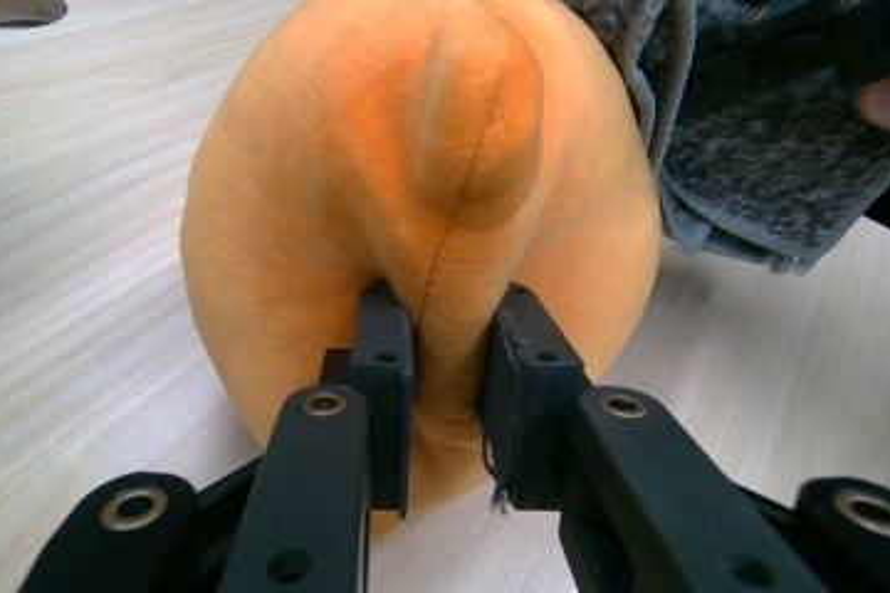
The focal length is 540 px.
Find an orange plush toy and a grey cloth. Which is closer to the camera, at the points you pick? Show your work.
Orange plush toy: at (416, 211), depth ≈ 8.6 cm
Grey cloth: at (737, 161), depth ≈ 16.5 cm
Depths: 8.6 < 16.5
Closer to the camera: orange plush toy
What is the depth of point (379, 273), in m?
0.097
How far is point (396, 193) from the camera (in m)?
0.086
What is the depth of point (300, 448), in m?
0.063
